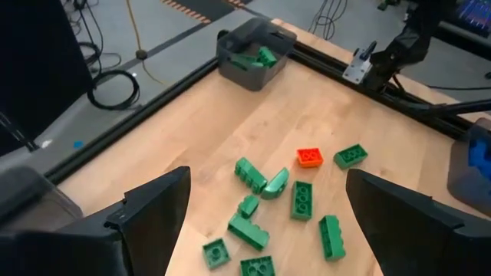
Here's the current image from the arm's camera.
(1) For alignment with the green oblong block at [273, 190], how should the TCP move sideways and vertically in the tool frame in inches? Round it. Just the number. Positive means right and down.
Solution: [1, 7]
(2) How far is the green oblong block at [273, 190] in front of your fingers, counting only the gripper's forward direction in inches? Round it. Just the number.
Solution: 11
